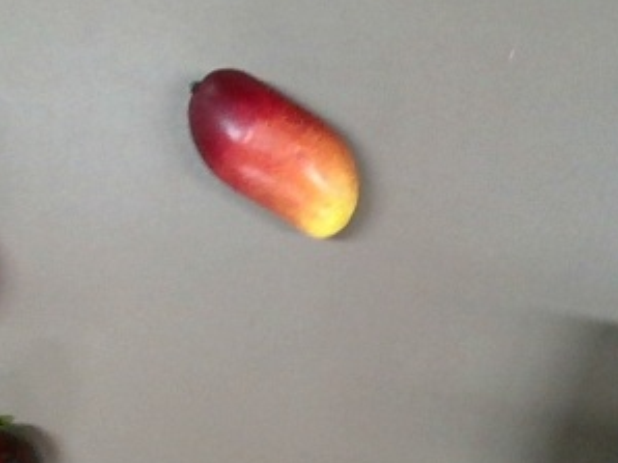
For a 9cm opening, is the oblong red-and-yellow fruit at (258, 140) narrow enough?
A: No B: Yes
B
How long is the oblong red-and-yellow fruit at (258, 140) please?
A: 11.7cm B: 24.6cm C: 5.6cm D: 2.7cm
A
